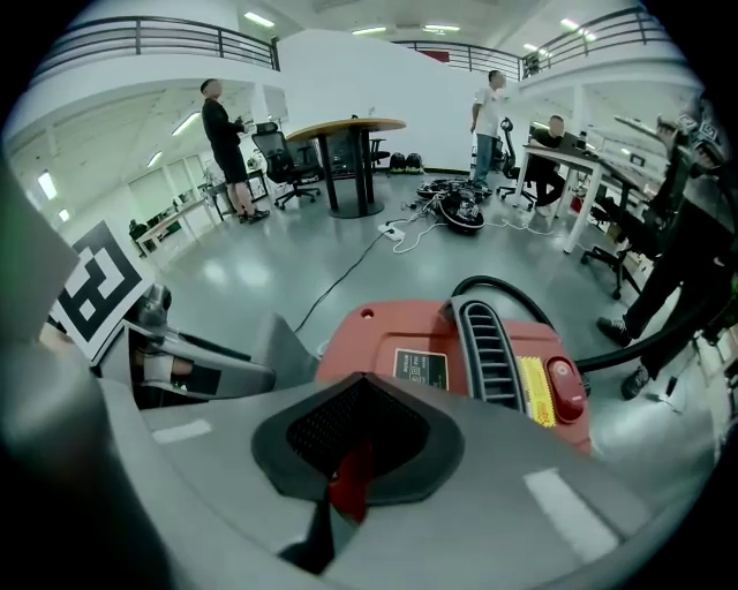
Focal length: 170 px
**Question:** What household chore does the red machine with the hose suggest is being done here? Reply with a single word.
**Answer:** Vacuuming

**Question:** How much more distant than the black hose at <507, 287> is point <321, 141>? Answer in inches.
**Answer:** 22.3 in.

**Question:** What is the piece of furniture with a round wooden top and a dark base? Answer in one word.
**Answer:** Table

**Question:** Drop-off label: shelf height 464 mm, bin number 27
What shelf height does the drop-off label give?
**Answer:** The label gives a shelf height of 464 mm.

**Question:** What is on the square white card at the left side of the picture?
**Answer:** It is a black and white square marker pattern.

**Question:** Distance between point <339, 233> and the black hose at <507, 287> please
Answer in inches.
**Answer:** 42.8 in.

